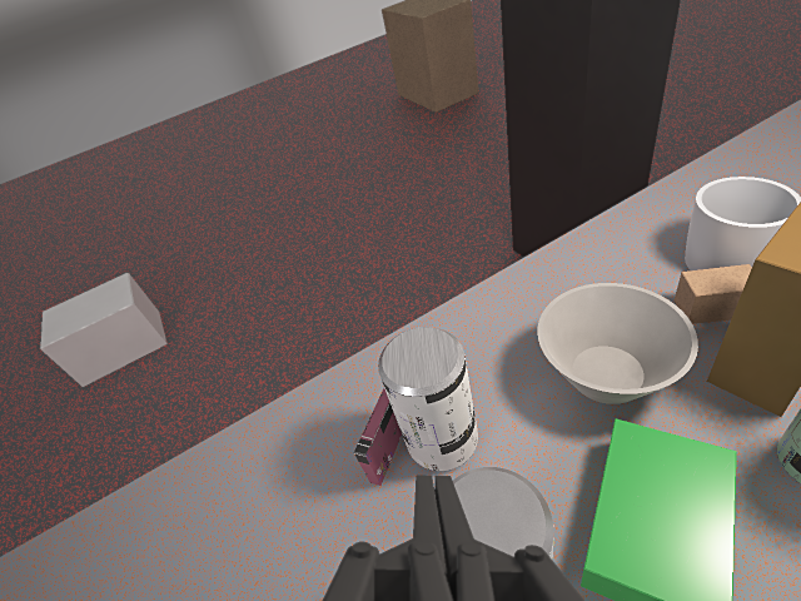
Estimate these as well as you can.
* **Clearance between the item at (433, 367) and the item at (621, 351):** 73 mm
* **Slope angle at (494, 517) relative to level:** 0 degrees
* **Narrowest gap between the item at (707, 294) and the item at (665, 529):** 154 mm
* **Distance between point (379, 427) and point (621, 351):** 248 mm
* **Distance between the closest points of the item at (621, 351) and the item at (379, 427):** 128 mm
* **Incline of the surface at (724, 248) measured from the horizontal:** 88 degrees
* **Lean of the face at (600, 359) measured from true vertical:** 90 degrees
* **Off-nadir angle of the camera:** 47 degrees
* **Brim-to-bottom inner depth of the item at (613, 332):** 56 mm
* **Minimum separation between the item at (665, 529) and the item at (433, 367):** 104 mm
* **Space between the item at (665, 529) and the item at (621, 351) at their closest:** 17 mm
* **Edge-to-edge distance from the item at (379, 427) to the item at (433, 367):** 6 mm
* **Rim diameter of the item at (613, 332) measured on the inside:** 118 mm
